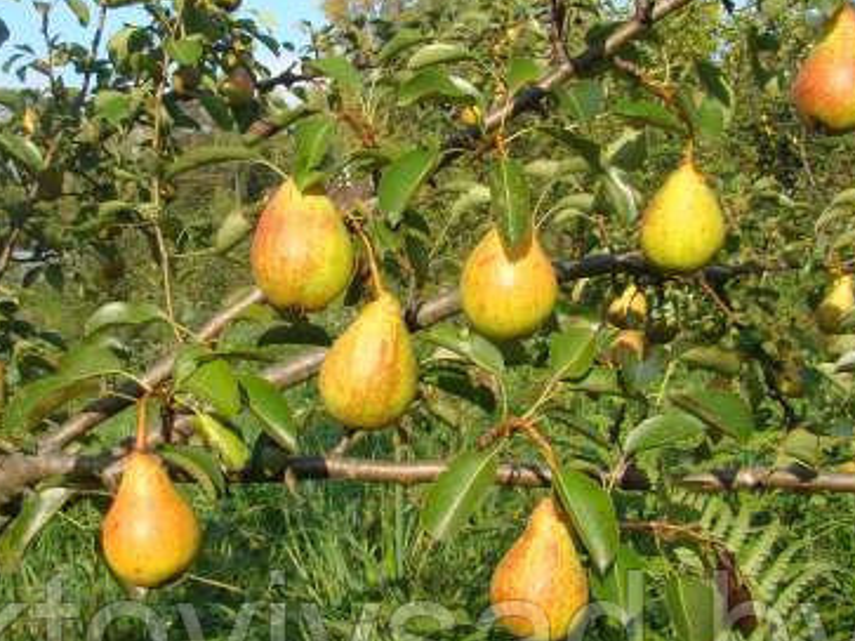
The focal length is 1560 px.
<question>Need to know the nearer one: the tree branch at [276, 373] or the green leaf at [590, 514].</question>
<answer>Depth-wise, of the tree branch at [276, 373] and the green leaf at [590, 514], the nearer is the green leaf.</answer>
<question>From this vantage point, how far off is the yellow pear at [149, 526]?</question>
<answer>The camera depth at the yellow pear at [149, 526] is 105.8 centimeters.</answer>
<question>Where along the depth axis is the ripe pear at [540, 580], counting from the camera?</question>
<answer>The distance between the lens and the ripe pear at [540, 580] is 105.1 centimeters.</answer>
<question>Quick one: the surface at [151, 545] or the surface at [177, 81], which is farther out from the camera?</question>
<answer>Depth comparison of the surface at [177, 81] and the surface at [151, 545]: the farther is the surface at [177, 81].</answer>
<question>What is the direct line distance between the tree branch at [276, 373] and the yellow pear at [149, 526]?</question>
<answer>The 3D distance between the tree branch at [276, 373] and the yellow pear at [149, 526] comes to 18.3 centimeters.</answer>
